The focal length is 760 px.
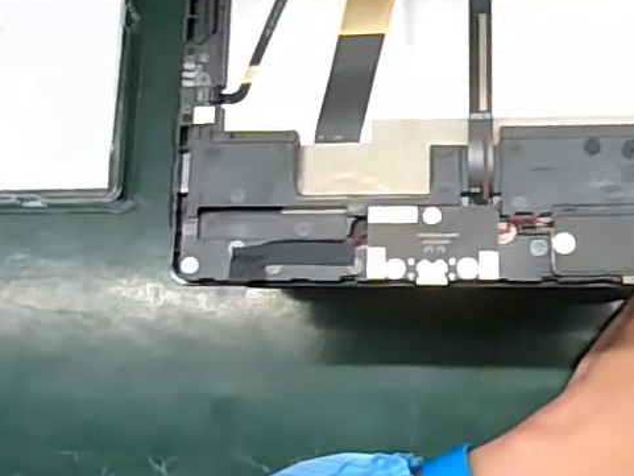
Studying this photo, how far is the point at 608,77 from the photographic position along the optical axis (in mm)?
209

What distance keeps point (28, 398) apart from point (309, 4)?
0.208 metres

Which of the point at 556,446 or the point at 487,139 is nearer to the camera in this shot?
the point at 487,139

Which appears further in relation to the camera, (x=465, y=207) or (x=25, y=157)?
(x=25, y=157)

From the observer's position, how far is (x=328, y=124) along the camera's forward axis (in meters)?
0.220

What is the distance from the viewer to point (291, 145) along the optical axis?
0.219m

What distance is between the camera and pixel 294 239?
214 mm

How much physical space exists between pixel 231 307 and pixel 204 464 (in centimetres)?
6.6

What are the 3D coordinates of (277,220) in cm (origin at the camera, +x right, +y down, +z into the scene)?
(-1.0, -0.5, 21.7)

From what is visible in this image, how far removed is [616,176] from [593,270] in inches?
1.06

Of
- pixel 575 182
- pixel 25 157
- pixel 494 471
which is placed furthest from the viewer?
pixel 25 157

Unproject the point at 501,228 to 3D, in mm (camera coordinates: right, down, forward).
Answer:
(51, -2, 202)

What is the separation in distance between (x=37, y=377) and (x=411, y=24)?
22.0 cm

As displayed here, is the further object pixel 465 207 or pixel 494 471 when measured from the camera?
pixel 494 471

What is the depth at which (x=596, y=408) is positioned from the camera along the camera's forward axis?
253 millimetres

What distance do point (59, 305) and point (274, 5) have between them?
0.176m

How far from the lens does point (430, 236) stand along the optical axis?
0.204 metres

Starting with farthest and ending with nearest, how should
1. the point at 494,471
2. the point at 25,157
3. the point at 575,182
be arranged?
the point at 25,157 → the point at 494,471 → the point at 575,182

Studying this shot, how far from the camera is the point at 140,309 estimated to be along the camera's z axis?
13.09 inches

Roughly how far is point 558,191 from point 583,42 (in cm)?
4.7

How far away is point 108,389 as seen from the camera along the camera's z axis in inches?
12.92

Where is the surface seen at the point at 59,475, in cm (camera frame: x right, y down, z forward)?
(-10.5, 9.9, 32.6)

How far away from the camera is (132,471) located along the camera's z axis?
319mm
